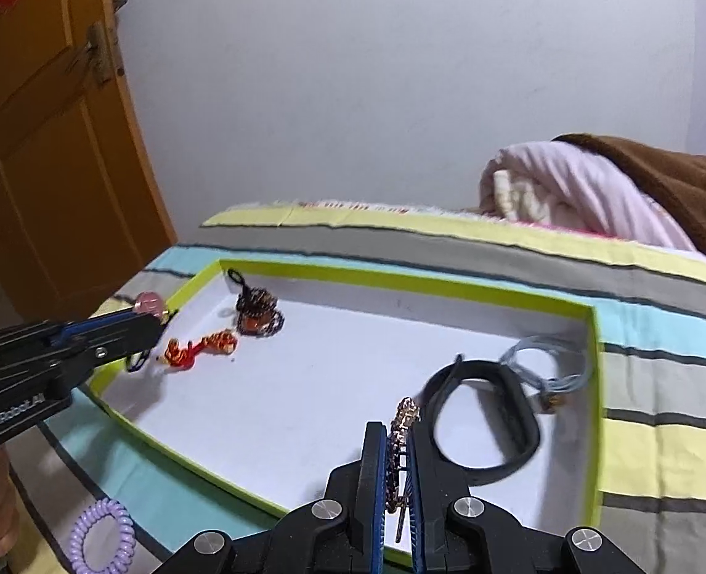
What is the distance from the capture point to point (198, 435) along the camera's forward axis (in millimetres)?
194

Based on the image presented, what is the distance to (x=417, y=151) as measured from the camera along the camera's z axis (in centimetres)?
123.0

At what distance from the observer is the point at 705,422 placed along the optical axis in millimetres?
128

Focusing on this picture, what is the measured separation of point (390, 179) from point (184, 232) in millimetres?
810

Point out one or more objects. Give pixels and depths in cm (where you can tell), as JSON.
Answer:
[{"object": "purple coil hair tie", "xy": [101, 541]}, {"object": "beaded chain bracelet", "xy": [401, 426]}, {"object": "black band", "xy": [484, 422]}, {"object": "orange-red charm", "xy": [210, 343], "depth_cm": 24.7}, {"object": "thin blue ring", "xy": [549, 358]}, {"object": "shallow lime-green tray", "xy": [395, 285], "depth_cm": 23.9}]

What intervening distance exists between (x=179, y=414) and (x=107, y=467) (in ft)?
0.210

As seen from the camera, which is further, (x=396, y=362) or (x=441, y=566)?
(x=396, y=362)

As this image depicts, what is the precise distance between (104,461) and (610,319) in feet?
1.141

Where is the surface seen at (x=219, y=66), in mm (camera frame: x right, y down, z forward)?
(-451, -735, 1042)

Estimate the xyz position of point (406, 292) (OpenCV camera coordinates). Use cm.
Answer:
(3.4, 0.3, 23.7)

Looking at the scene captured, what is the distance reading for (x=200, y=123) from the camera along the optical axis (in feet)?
3.787

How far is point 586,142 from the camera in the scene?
0.510 meters

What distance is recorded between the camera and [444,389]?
172 millimetres

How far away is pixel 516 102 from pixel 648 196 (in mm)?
895

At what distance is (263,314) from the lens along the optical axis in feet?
0.850

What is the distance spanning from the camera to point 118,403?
0.705 feet

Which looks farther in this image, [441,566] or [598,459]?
[598,459]
